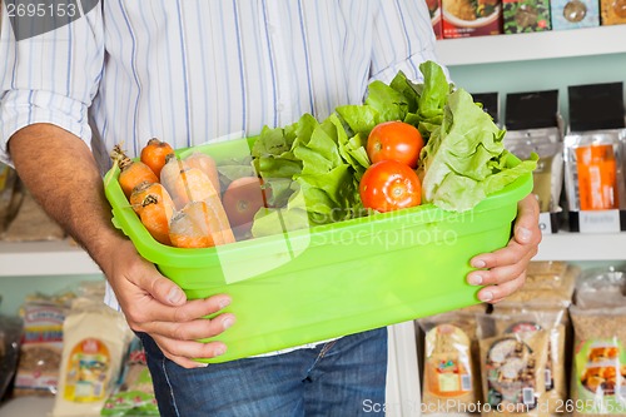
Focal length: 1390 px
> Could you tell me how far apart the green lettuce near (342, 157) and the carrot near (200, 227) really are?
0.23 m
> How far off is the red tomato near (389, 187) from whoever took this picture?
1.44 m
> Give the depth of the green plastic basket relative to the camera.
1.47 m
